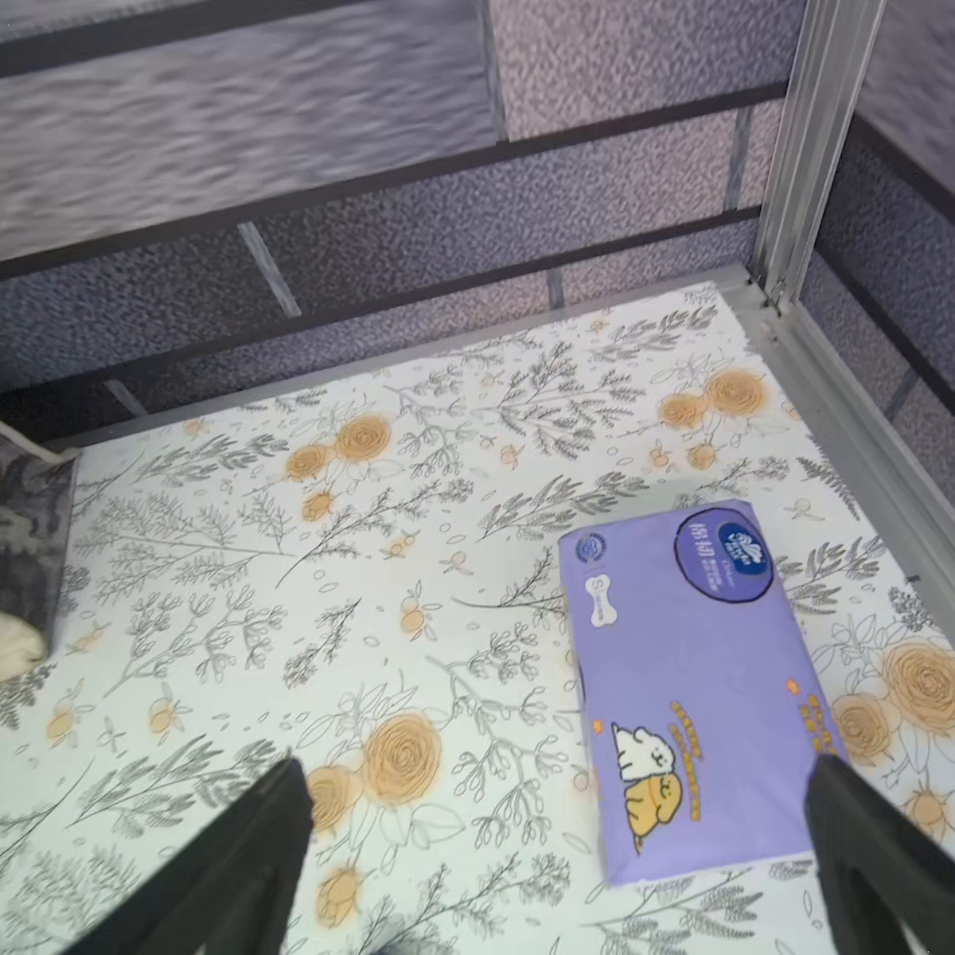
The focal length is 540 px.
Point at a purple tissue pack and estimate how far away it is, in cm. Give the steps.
Location: (696, 687)
Edge pixels: (581, 708), (815, 671)
Size in the image = √((815 − 581)² + (708 − 671)²) = 237 px
Real size ≈ 9.4 cm
Distance from the camera = focal length × real size ÷ size in the image = 540 × 9.4 ÷ 237 = 21.4 cm
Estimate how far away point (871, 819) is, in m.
0.077
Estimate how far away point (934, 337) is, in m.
0.346
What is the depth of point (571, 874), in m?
0.233
